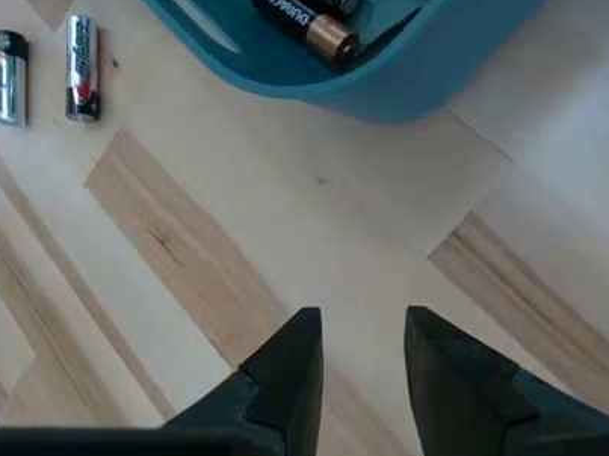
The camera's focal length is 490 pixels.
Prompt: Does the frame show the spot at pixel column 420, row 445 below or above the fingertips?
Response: Below.

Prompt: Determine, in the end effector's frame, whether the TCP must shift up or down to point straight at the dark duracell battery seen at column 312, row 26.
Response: Up.

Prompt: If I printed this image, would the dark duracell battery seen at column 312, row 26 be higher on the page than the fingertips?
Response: Yes.

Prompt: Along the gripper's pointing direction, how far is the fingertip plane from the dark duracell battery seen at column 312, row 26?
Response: Approx. 0.100 m.

